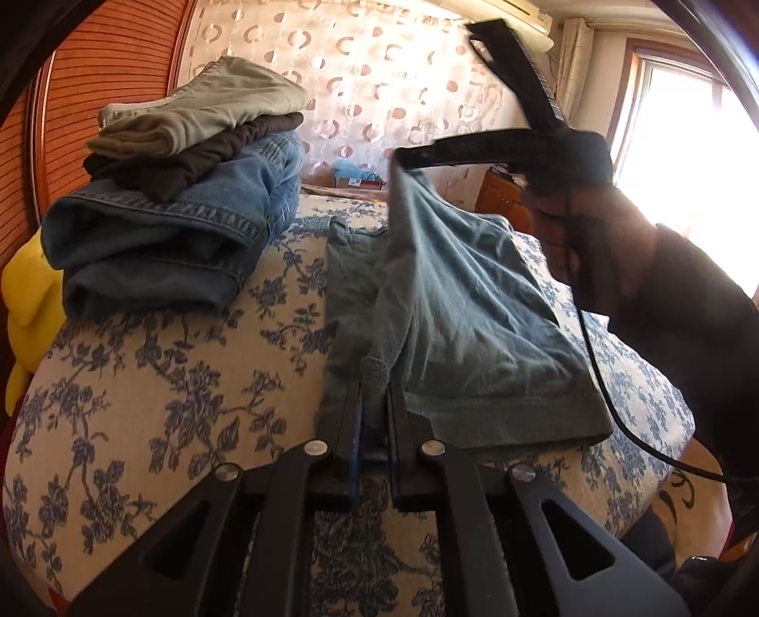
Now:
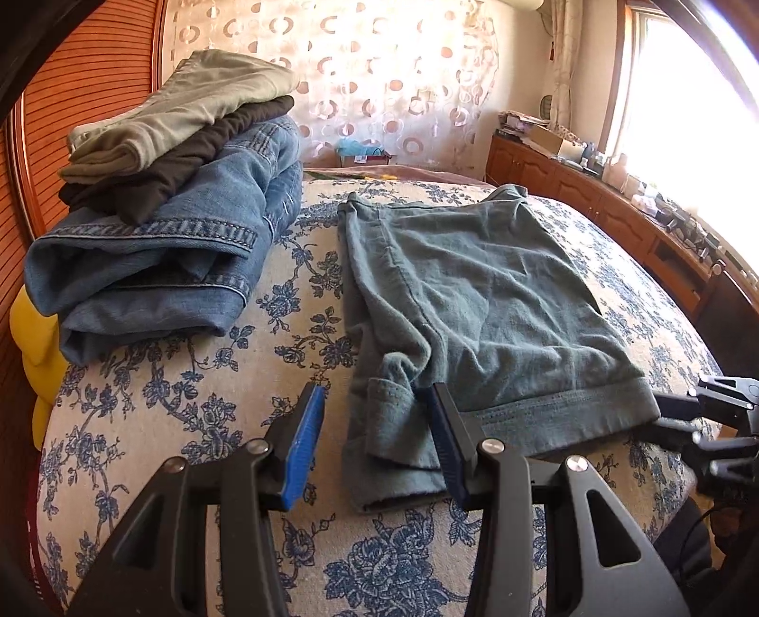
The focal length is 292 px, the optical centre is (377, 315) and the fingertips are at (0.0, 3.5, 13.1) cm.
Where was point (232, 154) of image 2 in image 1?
[247, 157]
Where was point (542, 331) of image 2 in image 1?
[506, 341]
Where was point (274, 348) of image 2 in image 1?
[260, 331]
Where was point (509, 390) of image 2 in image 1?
[469, 387]
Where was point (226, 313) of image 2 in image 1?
[222, 294]
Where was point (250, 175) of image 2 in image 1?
[260, 179]
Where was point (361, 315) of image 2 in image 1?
[341, 311]
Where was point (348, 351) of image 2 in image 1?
[325, 341]
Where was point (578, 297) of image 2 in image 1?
[546, 319]
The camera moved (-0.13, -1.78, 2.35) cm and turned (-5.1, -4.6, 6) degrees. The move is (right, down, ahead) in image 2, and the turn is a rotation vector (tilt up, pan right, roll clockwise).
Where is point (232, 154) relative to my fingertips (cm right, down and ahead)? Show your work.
Same point in image 1: (247, 157)
Lens distortion: large, but it has little effect on this depth
Corrected for the turn = (247, 157) rotated by (5.1, 4.6, -6) degrees = (251, 142)
Disparity in x = 251 - 232 = 19 px
Pixels from centre = 251 - 377 = -126 px
Depth = (focal length * move right - pixels from centre * move ahead) / disparity = (292 * (-0.13) - (-126) * 2.35) / 19 = (-37.96 - (-296.1)) / 19 = 258.14 / 19 = 13.6 cm
Right of the camera ~ -8.5 cm
Down from the camera ~ -9.4 cm
From the fingertips = (right, down, depth) - fingertips = (-8.5, -9.4, 13.6) - (0.0, 3.5, 13.1) = (-8.5, -12.9, 0.5) cm
Between the fingers? no
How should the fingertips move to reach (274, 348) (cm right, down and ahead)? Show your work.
Same point in image 1: (260, 331)
Lens distortion: small
Corrected for the turn = (260, 331) rotated by (5.1, 4.6, -6) degrees = (288, 316)
Disparity in y = 316 - 348 = -32 px
Pixels from centre = 316 - 315 = 1 px
Depth = (focal length * move down - pixels from centre * move ahead) / disparity = (292 * (-1.78) - 1 * 2.35) / (-32) = (-519.76 - 2.35) / (-32) = -522.11 / (-32) = 16.3 cm
Right of the camera ~ -6.0 cm
Down from the camera ~ 1.9 cm
From the fingertips = (right, down, depth) - fingertips = (-6.0, 1.9, 16.3) - (0.0, 3.5, 13.1) = (-6.0, -1.6, 3.2) cm
Between the fingers? no
